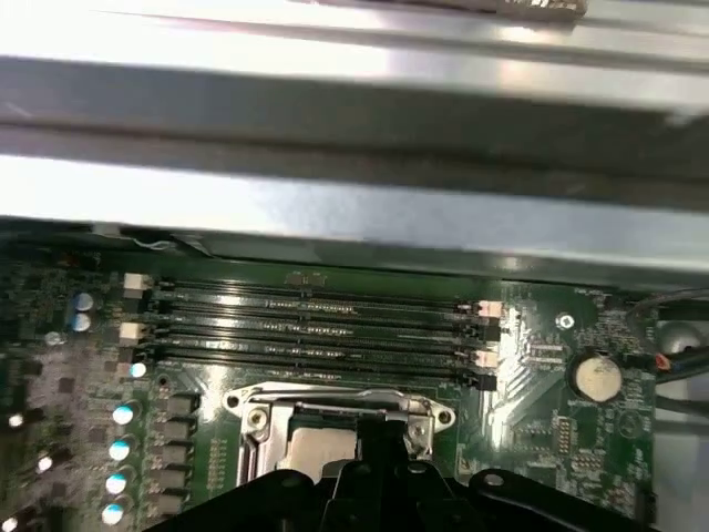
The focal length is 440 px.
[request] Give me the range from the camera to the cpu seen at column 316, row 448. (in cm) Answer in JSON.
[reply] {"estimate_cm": 18.6}
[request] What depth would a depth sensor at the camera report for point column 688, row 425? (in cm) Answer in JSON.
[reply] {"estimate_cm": 21.1}
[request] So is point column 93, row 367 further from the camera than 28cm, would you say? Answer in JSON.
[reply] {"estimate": false}
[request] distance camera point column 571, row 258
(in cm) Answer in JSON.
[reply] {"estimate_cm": 5.1}
